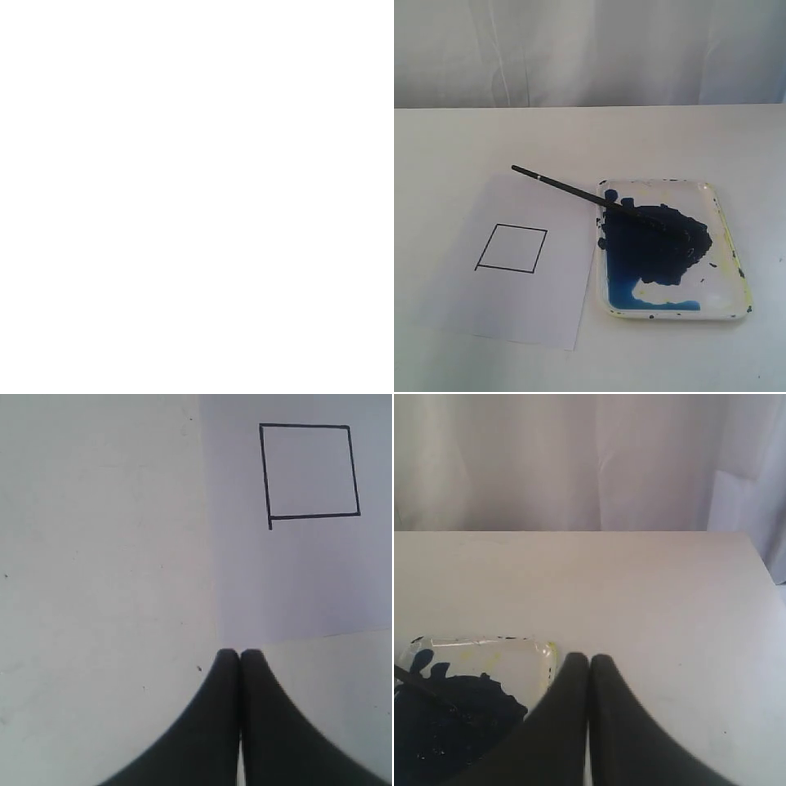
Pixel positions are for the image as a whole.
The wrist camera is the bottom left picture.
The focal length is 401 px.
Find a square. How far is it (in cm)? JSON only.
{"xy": [309, 472], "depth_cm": 33.2}
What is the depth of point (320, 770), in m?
0.06
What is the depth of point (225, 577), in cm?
30.3
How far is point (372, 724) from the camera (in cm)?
30.4
